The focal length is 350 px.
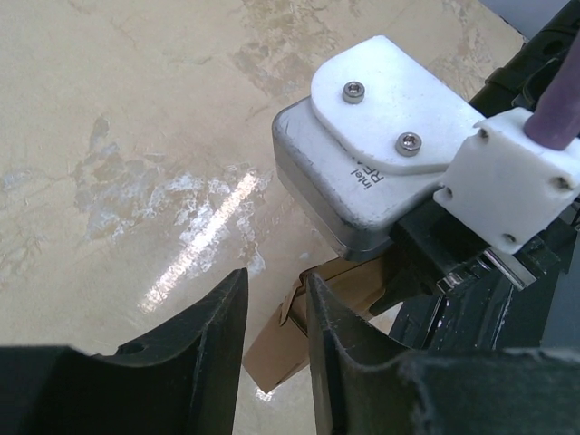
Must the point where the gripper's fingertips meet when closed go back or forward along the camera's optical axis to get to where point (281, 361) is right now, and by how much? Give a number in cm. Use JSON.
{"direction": "forward", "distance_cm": 3.9}

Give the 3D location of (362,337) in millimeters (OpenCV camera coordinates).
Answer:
(15, 27, 81)

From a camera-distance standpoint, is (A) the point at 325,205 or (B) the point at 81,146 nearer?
(A) the point at 325,205

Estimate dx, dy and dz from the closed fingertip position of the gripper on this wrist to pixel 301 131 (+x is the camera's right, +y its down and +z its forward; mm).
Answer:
(10, -46, -62)

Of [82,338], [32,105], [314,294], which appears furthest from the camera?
[32,105]

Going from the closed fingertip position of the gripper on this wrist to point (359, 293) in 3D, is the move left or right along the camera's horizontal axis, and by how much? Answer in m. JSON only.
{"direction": "right", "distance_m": 0.041}

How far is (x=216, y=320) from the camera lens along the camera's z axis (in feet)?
0.301

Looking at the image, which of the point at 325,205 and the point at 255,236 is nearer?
the point at 325,205

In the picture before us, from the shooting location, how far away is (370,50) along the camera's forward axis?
9.3cm

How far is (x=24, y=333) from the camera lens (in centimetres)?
25.6

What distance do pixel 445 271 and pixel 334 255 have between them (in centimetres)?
27.3

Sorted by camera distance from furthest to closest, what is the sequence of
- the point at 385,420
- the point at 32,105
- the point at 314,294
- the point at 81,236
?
the point at 32,105, the point at 81,236, the point at 314,294, the point at 385,420

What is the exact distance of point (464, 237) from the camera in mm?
74

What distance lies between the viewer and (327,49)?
0.428 meters

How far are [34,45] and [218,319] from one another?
1.232ft

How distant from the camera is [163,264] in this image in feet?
0.978

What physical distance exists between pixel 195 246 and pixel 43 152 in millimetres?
151

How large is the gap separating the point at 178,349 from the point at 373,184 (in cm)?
5.4

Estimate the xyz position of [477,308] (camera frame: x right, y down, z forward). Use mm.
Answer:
(189, 92, 365)

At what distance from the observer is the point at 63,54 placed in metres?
0.332

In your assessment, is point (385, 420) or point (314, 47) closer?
point (385, 420)

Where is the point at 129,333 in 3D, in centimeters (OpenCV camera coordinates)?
(-13.1, 8.9, 27.5)

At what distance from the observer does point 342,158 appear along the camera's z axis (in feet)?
0.272

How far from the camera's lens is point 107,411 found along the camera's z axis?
4.2 cm

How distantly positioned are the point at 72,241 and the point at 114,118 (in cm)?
12.1

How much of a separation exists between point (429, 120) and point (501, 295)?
36.5 cm

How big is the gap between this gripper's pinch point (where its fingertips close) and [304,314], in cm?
2.7
